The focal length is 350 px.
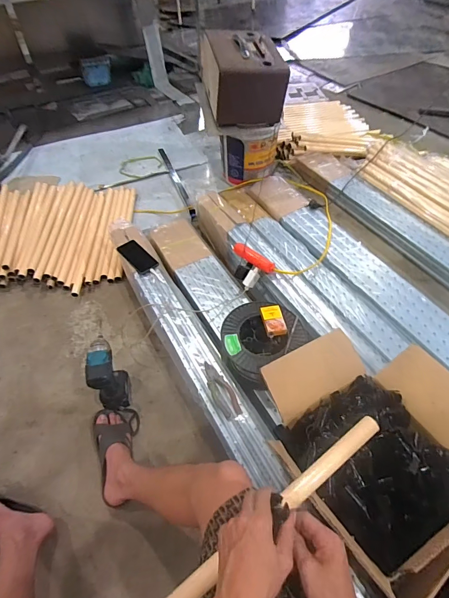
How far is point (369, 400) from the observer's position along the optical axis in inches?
32.58

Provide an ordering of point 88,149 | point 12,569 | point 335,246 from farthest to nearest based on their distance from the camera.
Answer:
1. point 88,149
2. point 335,246
3. point 12,569

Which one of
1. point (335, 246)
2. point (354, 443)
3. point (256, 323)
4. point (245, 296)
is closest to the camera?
point (354, 443)

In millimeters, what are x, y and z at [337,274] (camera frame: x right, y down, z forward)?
(414, -90, 1291)

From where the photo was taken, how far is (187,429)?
1024mm

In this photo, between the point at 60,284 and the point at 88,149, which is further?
the point at 88,149

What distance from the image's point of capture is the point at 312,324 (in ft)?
3.47

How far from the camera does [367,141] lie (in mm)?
1733

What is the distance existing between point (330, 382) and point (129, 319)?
2.391 feet

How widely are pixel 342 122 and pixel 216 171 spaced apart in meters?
0.80

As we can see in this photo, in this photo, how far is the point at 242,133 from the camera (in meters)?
1.54

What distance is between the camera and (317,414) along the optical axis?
81.7 centimetres

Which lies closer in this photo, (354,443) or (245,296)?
(354,443)

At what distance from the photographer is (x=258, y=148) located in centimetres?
159.4

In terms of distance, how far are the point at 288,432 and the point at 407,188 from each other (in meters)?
1.27

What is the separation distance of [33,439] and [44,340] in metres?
0.33

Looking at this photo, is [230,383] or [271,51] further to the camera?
[271,51]

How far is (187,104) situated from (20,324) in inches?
76.66

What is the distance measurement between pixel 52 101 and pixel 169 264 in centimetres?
174.1

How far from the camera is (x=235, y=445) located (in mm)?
851

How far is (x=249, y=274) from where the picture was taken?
1202 mm

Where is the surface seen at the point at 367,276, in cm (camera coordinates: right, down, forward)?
(52.1, -8.1, 128.8)

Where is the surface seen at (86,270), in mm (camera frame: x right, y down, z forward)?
(-545, -113, 1390)
